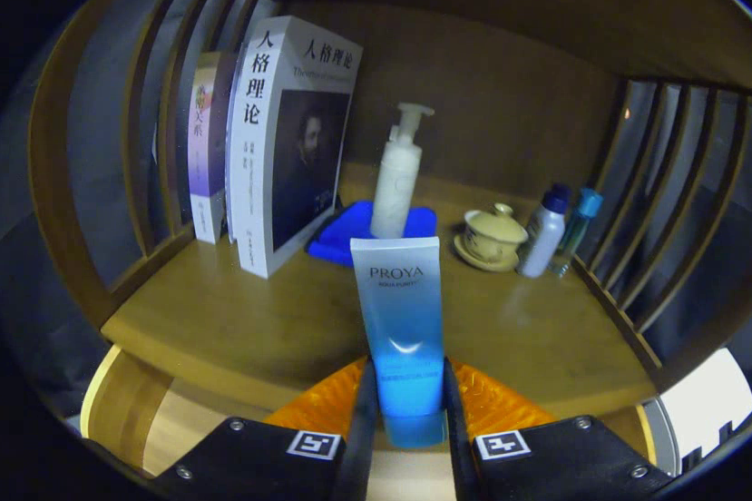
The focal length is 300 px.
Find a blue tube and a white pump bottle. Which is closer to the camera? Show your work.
Blue tube: pixel (395, 263), depth ≈ 11.2 cm
White pump bottle: pixel (403, 152), depth ≈ 30.1 cm
Compare the depths: 11.2 < 30.1
Closer: blue tube
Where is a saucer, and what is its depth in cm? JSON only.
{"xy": [507, 266], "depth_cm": 35.3}
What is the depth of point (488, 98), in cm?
36.0
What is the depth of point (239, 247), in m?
0.253
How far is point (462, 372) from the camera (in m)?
0.125
